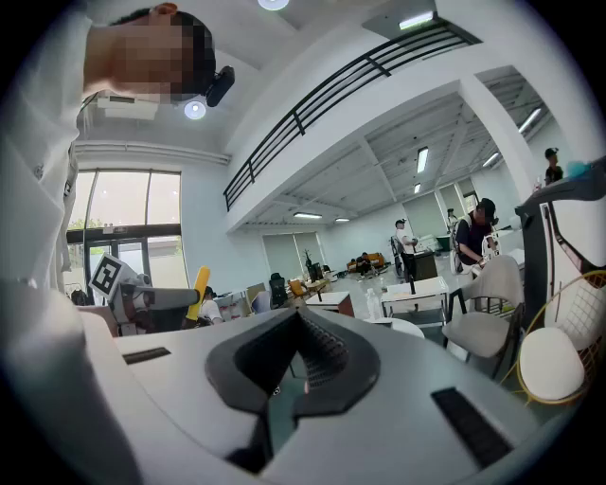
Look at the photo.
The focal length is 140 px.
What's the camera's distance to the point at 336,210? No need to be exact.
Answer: Approximately 194 inches
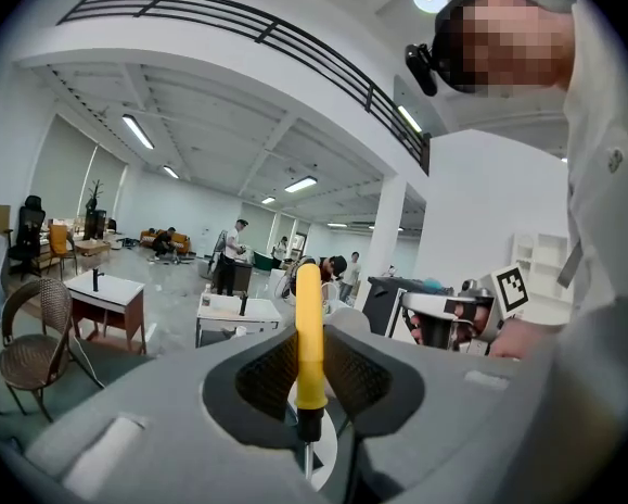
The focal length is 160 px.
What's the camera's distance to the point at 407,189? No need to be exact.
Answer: Approximately 90 inches
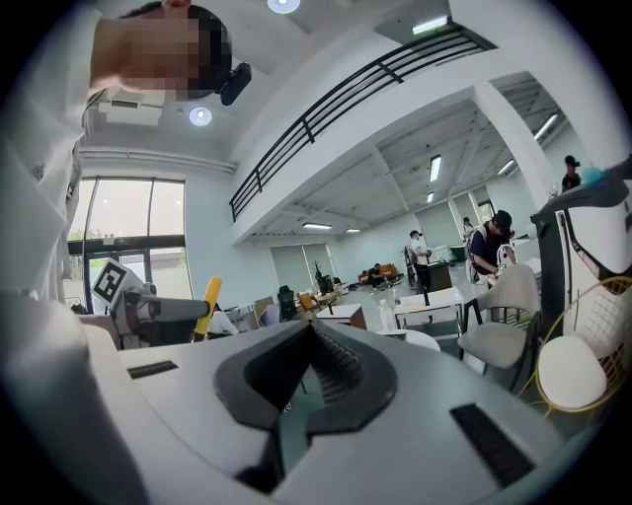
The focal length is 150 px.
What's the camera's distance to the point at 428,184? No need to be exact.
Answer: Approximately 143 inches
